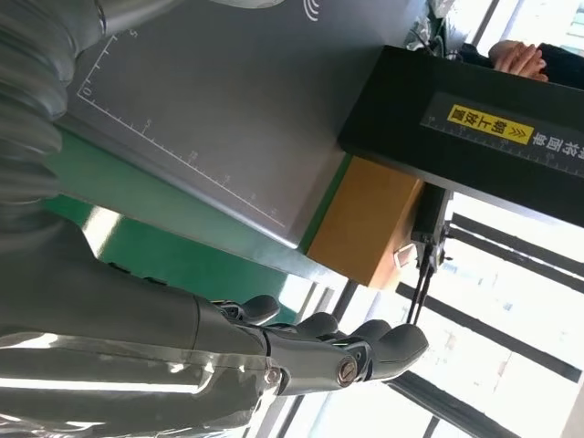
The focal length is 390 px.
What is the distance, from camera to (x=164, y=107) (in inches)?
11.26

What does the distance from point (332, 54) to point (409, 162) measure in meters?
0.155

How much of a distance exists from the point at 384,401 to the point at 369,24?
8.953ft

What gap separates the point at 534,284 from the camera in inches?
102.28

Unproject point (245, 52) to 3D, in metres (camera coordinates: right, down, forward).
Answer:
(-0.038, -0.136, 0.326)

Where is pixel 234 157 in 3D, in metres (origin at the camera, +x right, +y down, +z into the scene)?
(-0.051, -0.056, 0.367)

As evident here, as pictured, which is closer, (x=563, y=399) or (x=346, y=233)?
(x=346, y=233)

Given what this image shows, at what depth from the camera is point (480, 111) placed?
17.71 inches

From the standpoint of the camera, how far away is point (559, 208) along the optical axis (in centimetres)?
39.2

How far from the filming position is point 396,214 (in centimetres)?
60.2

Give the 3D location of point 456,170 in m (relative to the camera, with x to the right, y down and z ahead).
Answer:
(0.193, -0.057, 0.446)

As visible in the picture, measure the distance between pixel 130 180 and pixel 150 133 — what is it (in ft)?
0.127

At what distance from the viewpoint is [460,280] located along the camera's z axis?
9.179ft

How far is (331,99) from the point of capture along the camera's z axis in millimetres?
467

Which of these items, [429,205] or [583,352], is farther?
[583,352]

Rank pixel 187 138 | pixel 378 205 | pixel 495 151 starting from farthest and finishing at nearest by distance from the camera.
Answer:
pixel 378 205
pixel 495 151
pixel 187 138

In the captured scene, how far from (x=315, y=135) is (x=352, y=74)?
9.5 cm

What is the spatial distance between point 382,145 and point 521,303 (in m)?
2.660

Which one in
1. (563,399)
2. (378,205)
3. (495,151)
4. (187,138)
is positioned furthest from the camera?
(563,399)

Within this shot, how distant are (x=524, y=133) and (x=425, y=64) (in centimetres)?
15.3

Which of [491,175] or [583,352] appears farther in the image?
[583,352]

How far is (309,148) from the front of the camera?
469 millimetres

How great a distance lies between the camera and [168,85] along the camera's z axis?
28.1cm
